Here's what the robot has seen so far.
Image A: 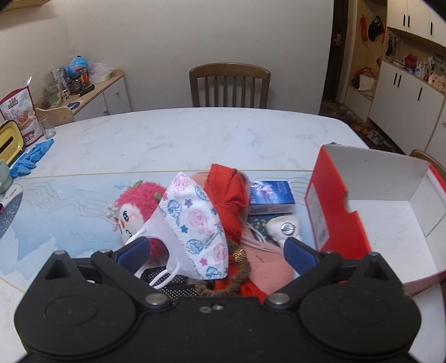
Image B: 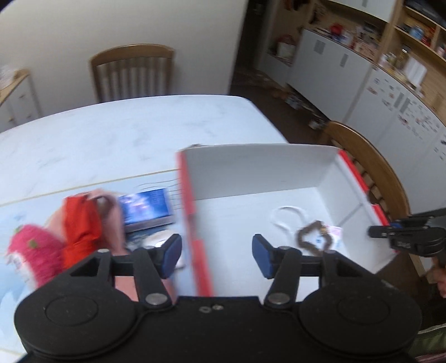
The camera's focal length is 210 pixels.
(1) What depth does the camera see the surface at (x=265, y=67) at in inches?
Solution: Estimated at 89 inches.
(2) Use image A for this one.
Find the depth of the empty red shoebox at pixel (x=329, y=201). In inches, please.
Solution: Its depth is about 9 inches.
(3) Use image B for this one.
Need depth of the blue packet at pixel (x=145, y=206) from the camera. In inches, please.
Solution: Depth: 11 inches.
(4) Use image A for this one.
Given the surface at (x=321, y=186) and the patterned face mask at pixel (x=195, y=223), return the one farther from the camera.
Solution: That's the surface at (x=321, y=186).
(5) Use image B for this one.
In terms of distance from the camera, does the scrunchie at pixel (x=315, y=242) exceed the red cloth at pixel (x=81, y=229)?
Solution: Yes
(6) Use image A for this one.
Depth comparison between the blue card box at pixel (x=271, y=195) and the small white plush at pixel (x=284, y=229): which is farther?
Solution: I'd go with the blue card box.
